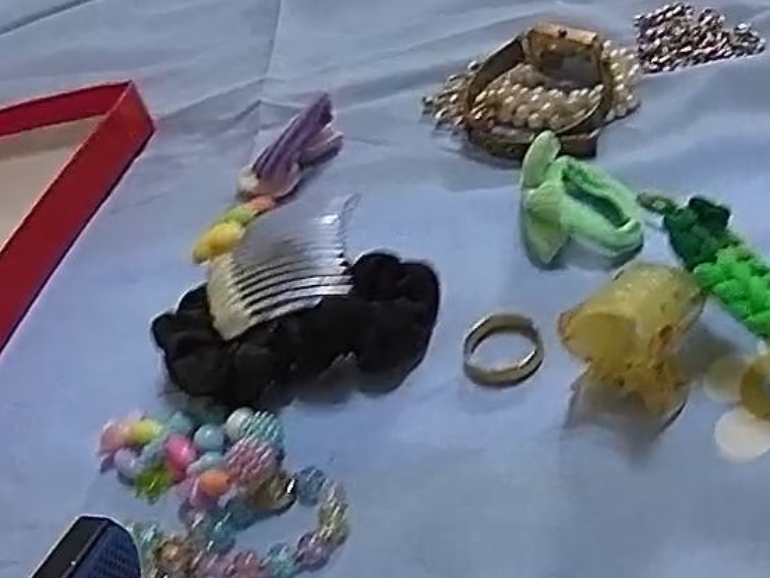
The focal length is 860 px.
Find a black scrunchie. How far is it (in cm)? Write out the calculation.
Pixel: (387, 319)
Opposite edges: (163, 360), (438, 304)
Apparent size = √((438 - 163)² + (360 - 304)²) = 281 px
Real size ≈ 8.7 cm
Distance from the camera = focal length · real size / apparent size = 860 · 8.7 / 281 = 26.6 cm
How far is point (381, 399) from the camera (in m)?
0.247
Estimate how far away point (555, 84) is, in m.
0.343
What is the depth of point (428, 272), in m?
0.260
